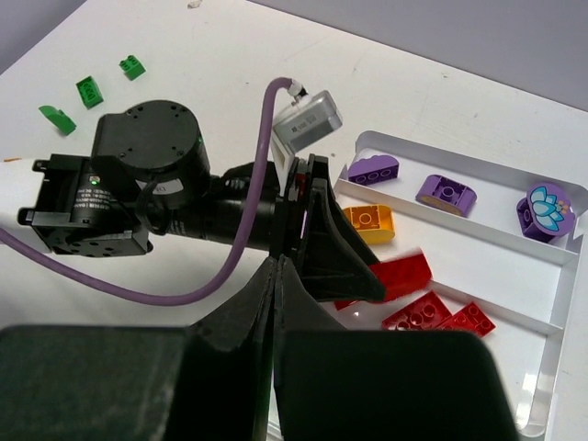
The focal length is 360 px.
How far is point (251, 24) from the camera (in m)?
0.650
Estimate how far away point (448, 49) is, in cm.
50.9
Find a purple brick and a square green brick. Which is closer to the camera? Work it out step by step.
Purple brick: pixel (377, 169), depth ≈ 43.8 cm
Square green brick: pixel (133, 69), depth ≈ 63.6 cm
Comparison: 43.8 < 63.6
Answer: purple brick
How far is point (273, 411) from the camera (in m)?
0.064
